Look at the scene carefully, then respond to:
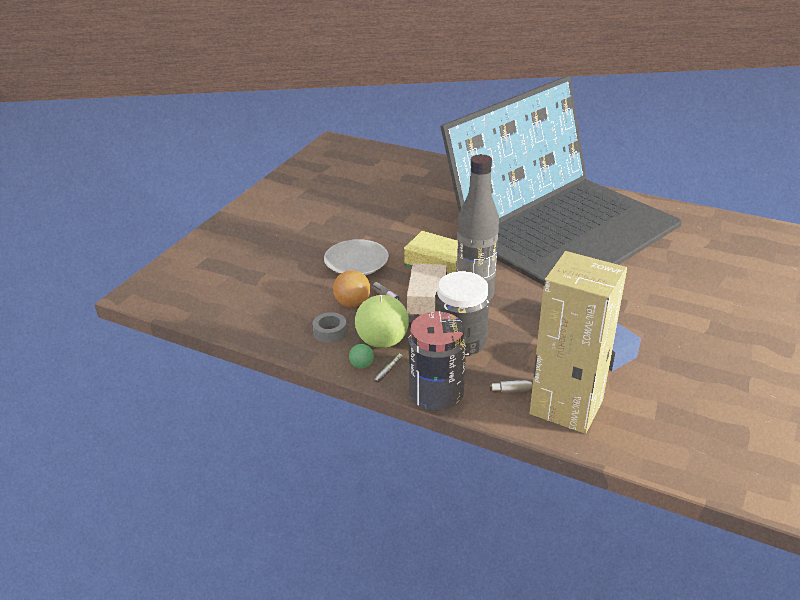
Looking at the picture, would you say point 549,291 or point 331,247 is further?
point 331,247

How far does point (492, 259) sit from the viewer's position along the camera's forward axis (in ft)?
3.887

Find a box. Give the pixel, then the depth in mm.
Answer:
[576,339], 923 mm

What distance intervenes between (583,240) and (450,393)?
467mm

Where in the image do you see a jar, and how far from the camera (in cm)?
(466,306), 106.5 cm

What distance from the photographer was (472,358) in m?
1.118

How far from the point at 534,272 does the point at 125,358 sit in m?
1.587

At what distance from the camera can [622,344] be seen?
3.556 feet

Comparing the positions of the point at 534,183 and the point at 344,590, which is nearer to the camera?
the point at 534,183

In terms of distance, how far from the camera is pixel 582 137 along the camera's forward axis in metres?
3.656

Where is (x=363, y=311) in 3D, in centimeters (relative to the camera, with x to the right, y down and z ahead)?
(-5.1, 1.6, 110.8)

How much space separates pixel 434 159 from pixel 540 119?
0.912 ft

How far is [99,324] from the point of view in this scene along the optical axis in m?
2.570

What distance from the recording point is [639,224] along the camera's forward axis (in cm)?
138.3

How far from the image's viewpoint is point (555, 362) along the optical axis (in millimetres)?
957

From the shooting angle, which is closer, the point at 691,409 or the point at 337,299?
the point at 691,409

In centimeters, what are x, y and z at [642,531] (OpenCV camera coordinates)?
(57.7, 55.1, 188.0)

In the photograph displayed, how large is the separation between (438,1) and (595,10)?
32.30 inches

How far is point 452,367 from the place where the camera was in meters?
0.990
